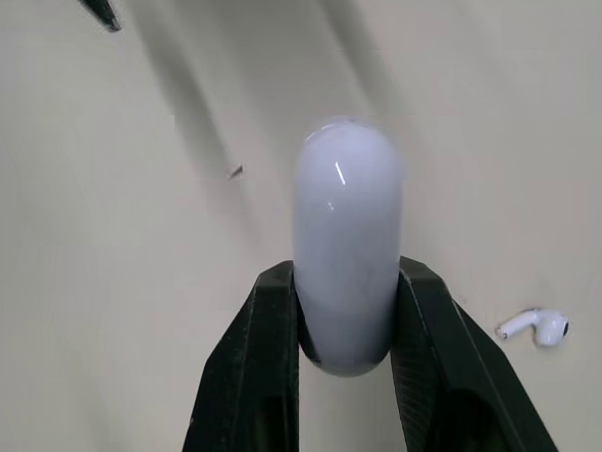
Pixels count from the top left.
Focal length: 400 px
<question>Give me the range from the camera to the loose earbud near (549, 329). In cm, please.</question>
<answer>Somewhere near 17.9cm.</answer>
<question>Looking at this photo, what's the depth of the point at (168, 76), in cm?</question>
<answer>18.6cm, roughly.</answer>
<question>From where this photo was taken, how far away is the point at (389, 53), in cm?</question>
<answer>Somewhere near 19.9cm.</answer>
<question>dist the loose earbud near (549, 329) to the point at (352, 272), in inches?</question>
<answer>About 6.1in apart.</answer>
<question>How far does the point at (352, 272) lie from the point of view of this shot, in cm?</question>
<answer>Looks like 7.2cm.</answer>
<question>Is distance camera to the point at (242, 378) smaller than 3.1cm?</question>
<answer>no</answer>
